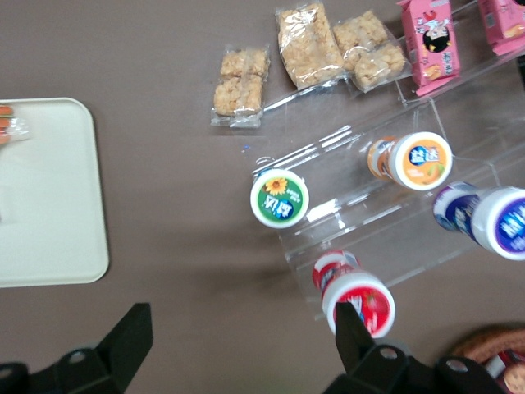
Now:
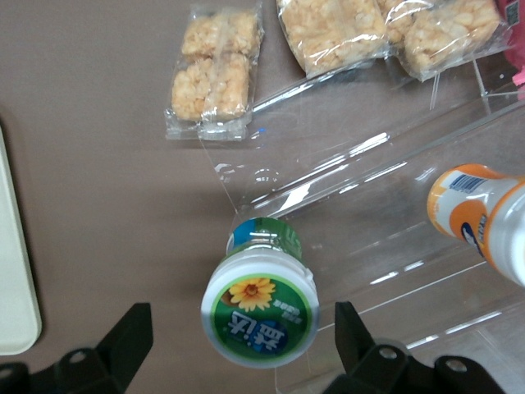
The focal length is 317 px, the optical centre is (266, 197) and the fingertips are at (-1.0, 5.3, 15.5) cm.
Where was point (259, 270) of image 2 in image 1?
[279, 174]
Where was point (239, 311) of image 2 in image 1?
[269, 195]
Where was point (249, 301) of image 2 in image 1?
[275, 190]
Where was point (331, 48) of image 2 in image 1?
[312, 72]
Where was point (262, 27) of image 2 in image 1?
[269, 59]
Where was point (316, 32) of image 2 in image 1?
[303, 63]
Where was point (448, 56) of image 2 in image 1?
[378, 78]
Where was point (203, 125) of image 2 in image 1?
[235, 117]
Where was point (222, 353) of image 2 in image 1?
[260, 218]
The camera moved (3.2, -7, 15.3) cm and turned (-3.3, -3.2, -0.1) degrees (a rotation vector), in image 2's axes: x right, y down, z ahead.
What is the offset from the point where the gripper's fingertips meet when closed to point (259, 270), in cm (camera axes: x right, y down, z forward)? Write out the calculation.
Match in image 1: (279, 174)
Lens distortion: small
With the camera's turn undone = (279, 174) rotated by (3.3, 3.2, 0.1) degrees = (297, 155)
Parallax in y = 155 - 270 = -115 px
Pixels from centre = 155 - 197 = -42 px
Depth = (focal length * move down - pixels from centre * move ahead) / parallax = (317 * (-7) - (-42) * 15.3) / (-115) = (-2219 - (-642.6)) / (-115) = -1576.4 / (-115) = 13.7 cm
Right of the camera = (x - centre x) * depth / focal length = (259 - 266) * 13.7 / 317 = -0.3 cm
Down from the camera = (y - centre y) * depth / focal length = (270 - 197) * 13.7 / 317 = 3.2 cm
From the fingertips = (right, down, depth) - fingertips = (-0.3, 3.2, 13.7) - (-1.0, 5.3, 15.5) = (0.7, -2.1, -1.8) cm
Between the fingers? no
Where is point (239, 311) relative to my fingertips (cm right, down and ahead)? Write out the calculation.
Match in image 1: (269, 195)
Lens distortion: small
With the camera's turn undone = (269, 195) rotated by (3.3, 3.2, 0.1) degrees = (287, 177)
Parallax in y = 177 - 311 = -134 px
Pixels from centre = 177 - 197 = -20 px
Depth = (focal length * move down - pixels from centre * move ahead) / parallax = (317 * (-7) - (-20) * 15.3) / (-134) = (-2219 - (-306)) / (-134) = -1913 / (-134) = 14.3 cm
Right of the camera = (x - centre x) * depth / focal length = (239 - 266) * 14.3 / 317 = -1.2 cm
Down from the camera = (y - centre y) * depth / focal length = (311 - 197) * 14.3 / 317 = 5.1 cm
From the fingertips = (right, down, depth) - fingertips = (-1.2, 5.1, 14.3) - (-1.0, 5.3, 15.5) = (-0.2, -0.2, -1.2) cm
Between the fingers? yes
